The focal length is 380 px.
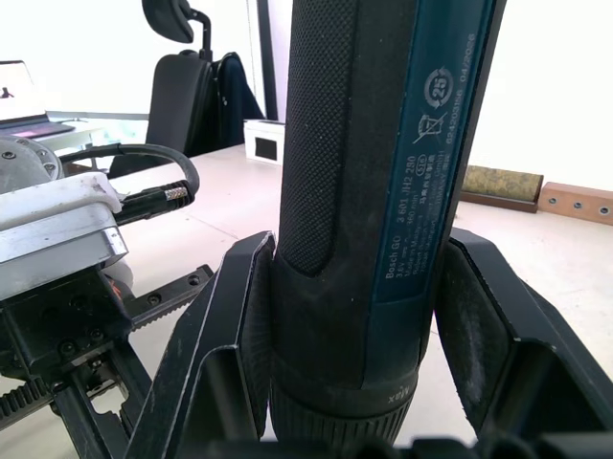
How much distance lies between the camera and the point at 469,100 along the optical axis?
6.3 centimetres

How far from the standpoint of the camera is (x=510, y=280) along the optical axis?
6.7 cm

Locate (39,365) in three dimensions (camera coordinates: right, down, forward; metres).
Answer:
(-0.088, 0.045, 0.123)

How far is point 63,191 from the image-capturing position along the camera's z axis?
9.3 centimetres

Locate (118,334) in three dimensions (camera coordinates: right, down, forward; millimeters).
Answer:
(-71, 40, 142)

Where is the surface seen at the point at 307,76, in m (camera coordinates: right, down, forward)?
(0.000, -0.026, 0.064)

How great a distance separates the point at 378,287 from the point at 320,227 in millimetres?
15

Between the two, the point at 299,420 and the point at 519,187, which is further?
the point at 519,187

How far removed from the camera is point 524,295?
6.5 cm

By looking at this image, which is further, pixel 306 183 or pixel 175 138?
pixel 175 138

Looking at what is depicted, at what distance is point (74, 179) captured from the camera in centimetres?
9.5

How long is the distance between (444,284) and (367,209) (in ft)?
0.090

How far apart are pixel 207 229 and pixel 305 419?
0.414 meters

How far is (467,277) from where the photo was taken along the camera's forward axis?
0.228ft

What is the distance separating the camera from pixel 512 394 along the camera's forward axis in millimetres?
61

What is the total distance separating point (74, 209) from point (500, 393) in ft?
0.326

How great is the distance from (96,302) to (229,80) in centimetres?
82.3

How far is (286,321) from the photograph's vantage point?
0.080 meters

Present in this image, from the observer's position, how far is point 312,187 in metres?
0.068

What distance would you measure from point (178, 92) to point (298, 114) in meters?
0.918

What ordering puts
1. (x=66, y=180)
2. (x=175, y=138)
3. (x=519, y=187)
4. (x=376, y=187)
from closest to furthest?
(x=376, y=187) → (x=66, y=180) → (x=519, y=187) → (x=175, y=138)

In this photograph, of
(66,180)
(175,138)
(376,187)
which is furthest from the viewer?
(175,138)
